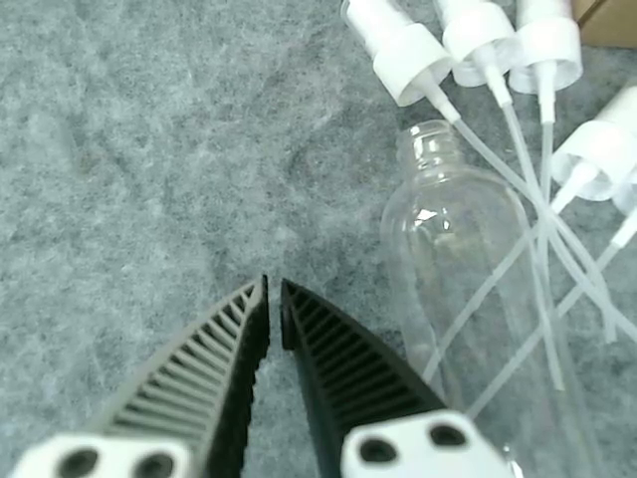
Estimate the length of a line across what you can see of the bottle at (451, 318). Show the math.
Real size ~ 4.4 cm
Edges: (403, 334), (538, 291)
Apparent size = sqrt((538 - 403)**2 + (334 - 291)**2) = 142 px
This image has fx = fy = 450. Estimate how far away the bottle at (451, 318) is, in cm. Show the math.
Distance from the camera = focal length * real size / apparent size = 450 * 4.4 / 142 = 13.9 cm
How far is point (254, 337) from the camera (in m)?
0.110
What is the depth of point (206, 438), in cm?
7.8
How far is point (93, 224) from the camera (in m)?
0.167
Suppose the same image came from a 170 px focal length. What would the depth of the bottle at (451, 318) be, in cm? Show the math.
Distance from the camera = focal length * real size / apparent size = 170 * 4.4 / 142 = 5.3 cm
